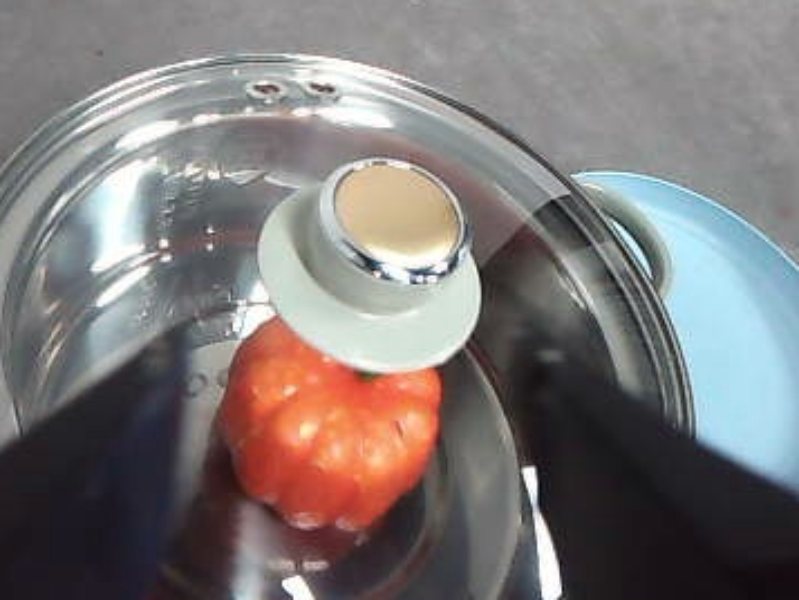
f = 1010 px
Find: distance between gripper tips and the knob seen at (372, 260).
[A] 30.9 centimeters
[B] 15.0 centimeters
B
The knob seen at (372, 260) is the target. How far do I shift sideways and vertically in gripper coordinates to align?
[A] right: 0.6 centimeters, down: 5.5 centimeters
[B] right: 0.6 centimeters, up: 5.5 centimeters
A
